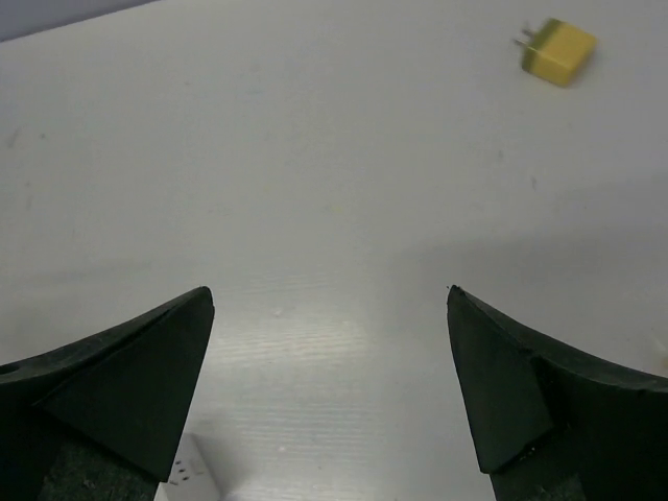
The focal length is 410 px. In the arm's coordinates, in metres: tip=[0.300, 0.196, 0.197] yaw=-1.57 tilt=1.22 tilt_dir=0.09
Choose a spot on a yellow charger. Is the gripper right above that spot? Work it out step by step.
Yellow charger: pixel (557, 51)
Going straight down, the gripper lands at: (400, 348)
Gap right in the image ≈ 0.148 m
Gap up in the image ≈ 0.241 m
Image right, in the arm's axes = (cos(yaw), sin(yaw)) = (cos(-1.57), sin(-1.57)) = (0.001, -1.000)
Image up, in the arm's axes = (-sin(yaw), cos(yaw)) = (1.000, 0.001)
Move = gap right · image right + gap up · image up = 0.148 · (0.001, -1.000) + 0.241 · (1.000, 0.001) = (0.241, -0.148) m
Goal = tip + move = (0.300, 0.196) + (0.241, -0.148) = (0.541, 0.048) m
Distance to move = √(0.241² + (-0.148)²) = 0.283 m
Lined up (within 0.02 m)? 0.283 ≥ 0.02, so no
